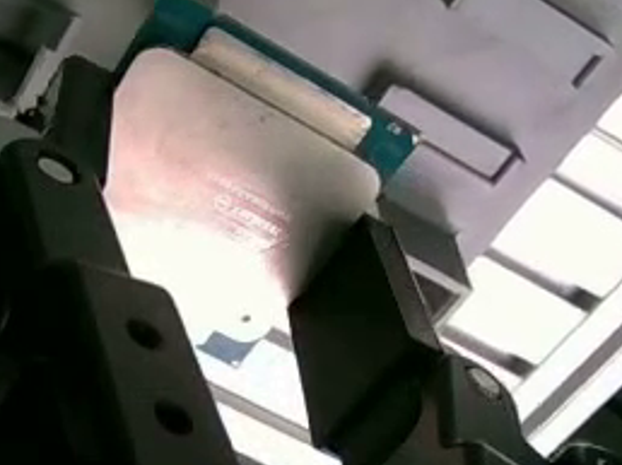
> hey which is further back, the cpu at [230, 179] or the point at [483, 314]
The point at [483, 314].
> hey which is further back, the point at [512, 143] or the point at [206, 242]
The point at [512, 143].
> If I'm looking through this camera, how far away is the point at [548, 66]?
338 mm.
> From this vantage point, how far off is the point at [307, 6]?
331 mm.
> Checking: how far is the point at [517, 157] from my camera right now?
352 mm.
